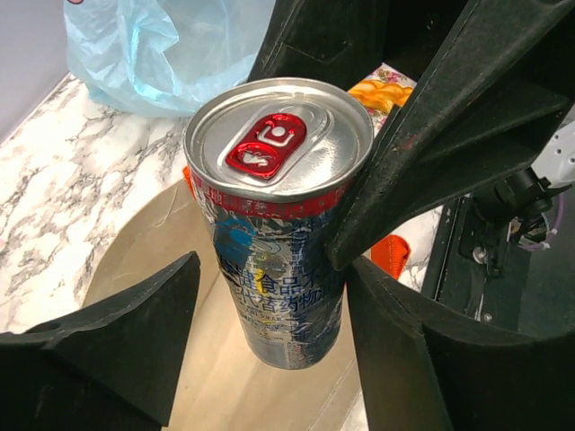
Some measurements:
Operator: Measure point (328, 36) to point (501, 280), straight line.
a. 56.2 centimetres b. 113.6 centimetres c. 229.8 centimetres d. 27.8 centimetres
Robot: a
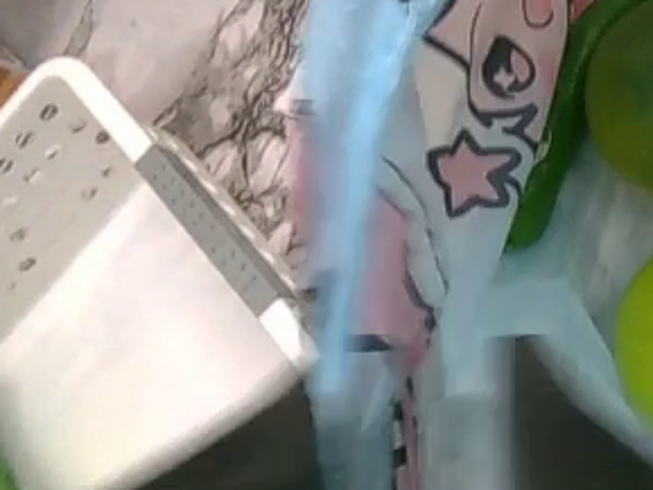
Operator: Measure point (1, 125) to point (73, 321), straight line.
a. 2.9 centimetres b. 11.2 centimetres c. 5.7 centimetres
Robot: b
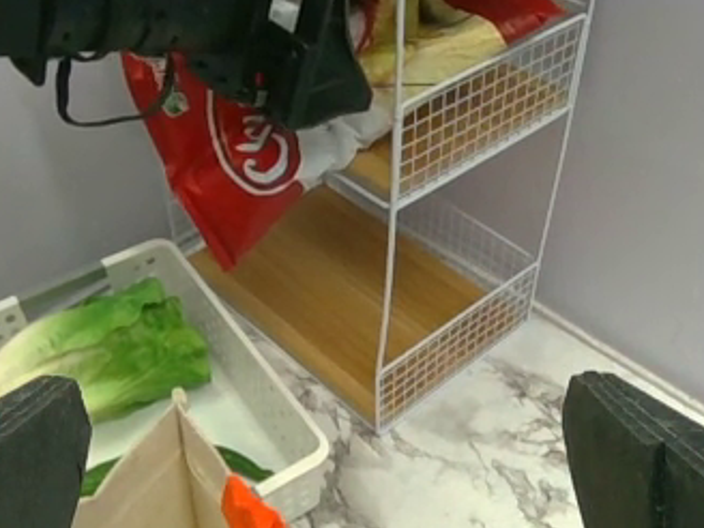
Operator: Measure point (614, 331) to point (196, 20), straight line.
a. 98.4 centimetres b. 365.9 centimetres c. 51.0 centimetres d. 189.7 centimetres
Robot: c
